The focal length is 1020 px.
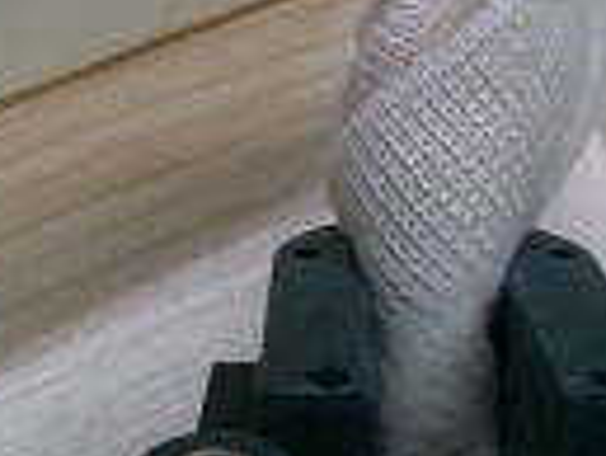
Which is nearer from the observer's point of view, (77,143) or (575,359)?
(575,359)

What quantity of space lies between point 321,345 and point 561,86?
38 mm

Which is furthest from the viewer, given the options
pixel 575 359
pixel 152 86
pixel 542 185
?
pixel 152 86

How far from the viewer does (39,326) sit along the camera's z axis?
14.8 centimetres

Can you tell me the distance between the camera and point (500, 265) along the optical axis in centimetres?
9.5

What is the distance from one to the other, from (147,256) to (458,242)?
0.074 m

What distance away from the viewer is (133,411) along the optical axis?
143 mm

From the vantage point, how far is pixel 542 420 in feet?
0.266

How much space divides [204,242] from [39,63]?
0.127ft

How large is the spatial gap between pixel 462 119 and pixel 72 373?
76 millimetres

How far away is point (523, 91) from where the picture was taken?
0.315 feet

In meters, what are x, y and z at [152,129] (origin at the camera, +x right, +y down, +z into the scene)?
(-0.025, -0.016, 0.171)

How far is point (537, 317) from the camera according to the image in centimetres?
8.5

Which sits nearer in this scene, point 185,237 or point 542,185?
point 542,185

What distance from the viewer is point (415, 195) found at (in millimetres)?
93

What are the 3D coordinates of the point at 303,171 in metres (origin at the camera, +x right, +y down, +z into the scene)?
(0.000, -0.009, 0.171)

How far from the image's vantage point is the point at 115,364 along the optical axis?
5.76 inches

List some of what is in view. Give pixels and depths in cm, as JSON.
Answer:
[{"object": "knit fabric", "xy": [481, 138], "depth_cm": 9.4}]
